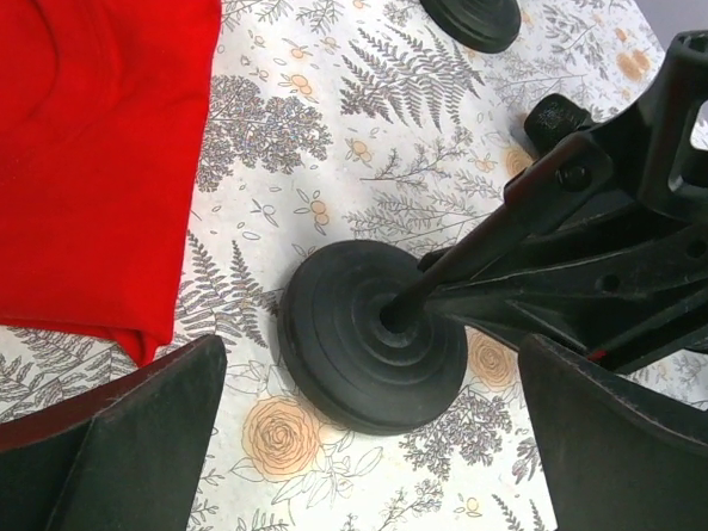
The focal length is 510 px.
Question: Which of pixel (294,365) and pixel (456,233) is the camera farther from?
Answer: Pixel (456,233).

Question: am i right that pixel (279,415) is further from camera than pixel (300,51)
Return a boolean.
Answer: False

Question: Which of pixel (203,198) or pixel (327,65) is the shorter distance from the camera?
Answer: Pixel (203,198).

Question: Tell me the distance between the camera and pixel (77,501).
Answer: About 7.7 centimeters.

